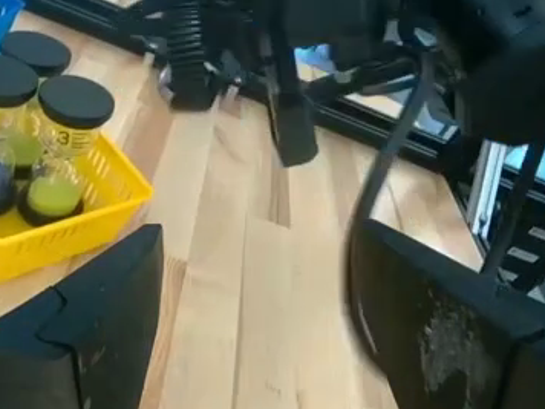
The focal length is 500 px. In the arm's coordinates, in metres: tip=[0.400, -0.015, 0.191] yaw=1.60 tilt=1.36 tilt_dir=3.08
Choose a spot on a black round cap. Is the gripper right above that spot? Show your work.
Black round cap: at (74, 97)
Spot straight below the gripper: below the image
Error right in the image ≈ -0.070 m
Error up in the image ≈ 0.194 m
Image right, in the arm's axes = (cos(yaw), sin(yaw)) = (cos(1.60), sin(1.60)) = (-0.029, 1.000)
Image up, in the arm's axes = (-sin(yaw), cos(yaw)) = (-1.000, -0.029)
Move = error right * image right + error up * image up = -0.070 * (-0.029, 1.000) + 0.194 * (-1.000, -0.029) = (-0.192, -0.076) m
New position = tip + move = (0.400, -0.015) + (-0.192, -0.076) = (0.208, -0.091) m
Distance to move = sqrt((-0.192)^2 + (-0.076)^2) = 0.206 m
Lined up (within 0.02 m)? 0.206 >= 0.02, so no
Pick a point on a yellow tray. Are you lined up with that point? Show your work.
Yellow tray: at (13, 248)
Spot straight below the gripper: below the image
Error right in the image ≈ -0.074 m
Error up in the image ≈ 0.121 m
Image right, in the arm's axes = (cos(yaw), sin(yaw)) = (cos(1.60), sin(1.60)) = (-0.029, 1.000)
Image up, in the arm's axes = (-sin(yaw), cos(yaw)) = (-1.000, -0.029)
Move = error right * image right + error up * image up = -0.074 * (-0.029, 1.000) + 0.121 * (-1.000, -0.029) = (-0.119, -0.078) m
New position = tip + move = (0.400, -0.015) + (-0.119, -0.078) = (0.281, -0.093) m
Distance to move = sqrt((-0.119)^2 + (-0.078)^2) = 0.142 m
Lined up (within 0.02 m)? 0.142 >= 0.02, so no
